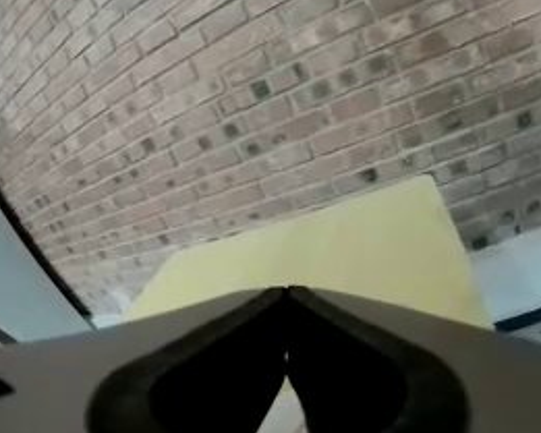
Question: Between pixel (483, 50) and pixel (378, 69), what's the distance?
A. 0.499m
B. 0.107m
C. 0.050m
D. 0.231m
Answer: D

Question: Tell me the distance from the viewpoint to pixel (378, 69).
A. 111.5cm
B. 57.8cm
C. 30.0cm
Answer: B

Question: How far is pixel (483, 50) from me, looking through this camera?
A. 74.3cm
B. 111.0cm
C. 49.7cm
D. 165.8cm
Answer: C

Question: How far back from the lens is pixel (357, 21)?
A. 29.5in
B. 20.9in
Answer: B

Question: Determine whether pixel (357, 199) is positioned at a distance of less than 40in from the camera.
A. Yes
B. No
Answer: A

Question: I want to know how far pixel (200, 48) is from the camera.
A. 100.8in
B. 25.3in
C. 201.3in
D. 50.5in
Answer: B

